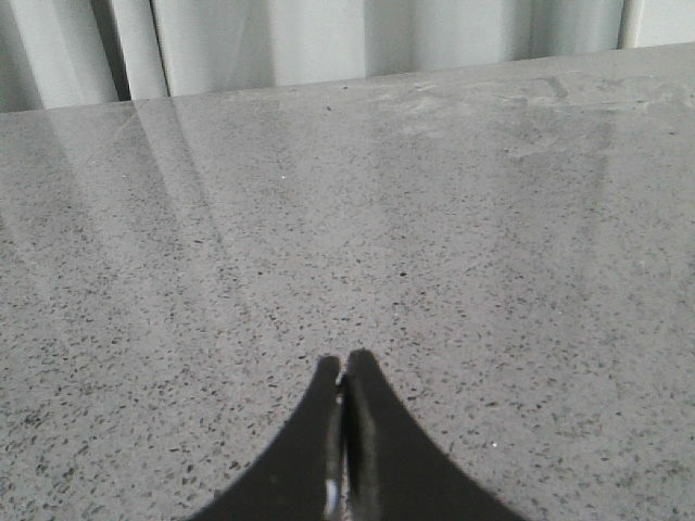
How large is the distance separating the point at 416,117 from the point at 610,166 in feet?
0.58

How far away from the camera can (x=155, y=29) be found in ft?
1.92

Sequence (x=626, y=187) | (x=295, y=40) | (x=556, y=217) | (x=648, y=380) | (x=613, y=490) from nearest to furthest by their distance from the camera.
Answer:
1. (x=613, y=490)
2. (x=648, y=380)
3. (x=556, y=217)
4. (x=626, y=187)
5. (x=295, y=40)

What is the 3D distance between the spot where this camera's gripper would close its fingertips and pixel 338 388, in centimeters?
2.2

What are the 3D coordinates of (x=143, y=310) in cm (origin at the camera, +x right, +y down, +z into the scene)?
(-9.7, 3.1, 26.0)

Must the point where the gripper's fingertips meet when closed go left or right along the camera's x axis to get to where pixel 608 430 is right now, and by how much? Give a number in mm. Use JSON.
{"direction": "right", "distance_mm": 85}

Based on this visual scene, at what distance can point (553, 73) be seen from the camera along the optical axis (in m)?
0.56

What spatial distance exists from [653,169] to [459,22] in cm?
33.7

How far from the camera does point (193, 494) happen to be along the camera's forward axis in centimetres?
17.1

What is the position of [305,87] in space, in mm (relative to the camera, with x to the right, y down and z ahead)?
(-44, -183, 610)

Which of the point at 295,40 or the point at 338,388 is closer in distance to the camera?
the point at 338,388

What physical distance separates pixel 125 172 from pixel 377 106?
0.783 feet

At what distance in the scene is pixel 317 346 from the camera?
227mm

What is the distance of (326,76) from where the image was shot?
62.6 centimetres

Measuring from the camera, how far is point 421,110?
0.50m

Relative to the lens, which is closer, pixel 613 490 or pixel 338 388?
pixel 338 388

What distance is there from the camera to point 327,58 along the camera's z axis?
0.62 meters

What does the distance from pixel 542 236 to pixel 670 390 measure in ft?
0.37

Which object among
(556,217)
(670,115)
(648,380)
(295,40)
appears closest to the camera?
(648,380)

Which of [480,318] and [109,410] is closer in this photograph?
[109,410]

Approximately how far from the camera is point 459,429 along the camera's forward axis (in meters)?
0.18

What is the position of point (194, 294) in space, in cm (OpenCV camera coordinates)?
(-7.5, 2.3, 26.8)

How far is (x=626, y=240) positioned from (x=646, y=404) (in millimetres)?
114

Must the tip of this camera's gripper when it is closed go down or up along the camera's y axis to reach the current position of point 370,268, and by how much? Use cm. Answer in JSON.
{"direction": "up", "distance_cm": 2.1}

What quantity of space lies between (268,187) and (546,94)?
11.45 inches

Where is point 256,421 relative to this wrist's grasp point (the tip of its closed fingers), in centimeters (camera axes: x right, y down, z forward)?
(-3.5, 3.1, 7.8)

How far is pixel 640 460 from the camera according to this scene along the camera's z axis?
0.17 m
